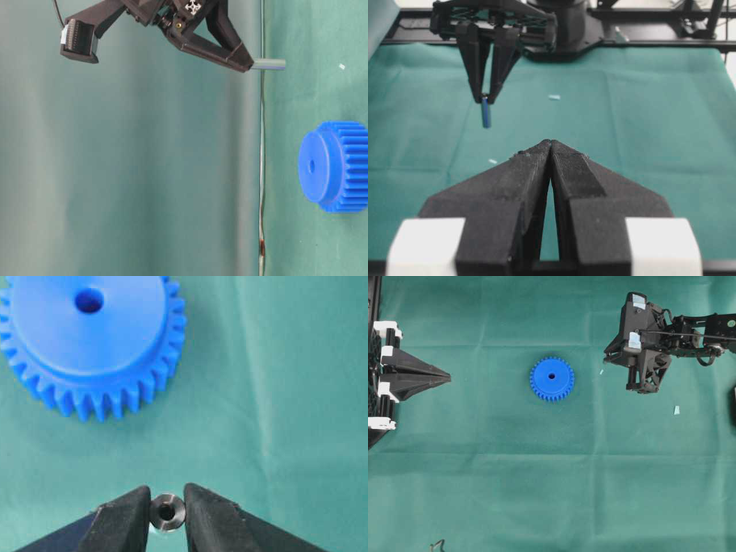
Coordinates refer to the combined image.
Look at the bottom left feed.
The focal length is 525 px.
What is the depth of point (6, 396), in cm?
26.0
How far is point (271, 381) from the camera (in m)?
0.265
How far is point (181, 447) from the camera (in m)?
0.259
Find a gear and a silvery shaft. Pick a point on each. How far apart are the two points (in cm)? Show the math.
Gear: at (90, 336), depth ~ 22.9 cm
Silvery shaft: at (167, 511), depth ~ 16.3 cm
Offset in the image plane ~ 7.9 cm
Depth offset = 22.9 - 16.3 = 6.6 cm
Straight-line distance = sqrt(offset in the image plane**2 + depth offset**2) = sqrt(7.9**2 + 6.6**2) = 10.3 cm
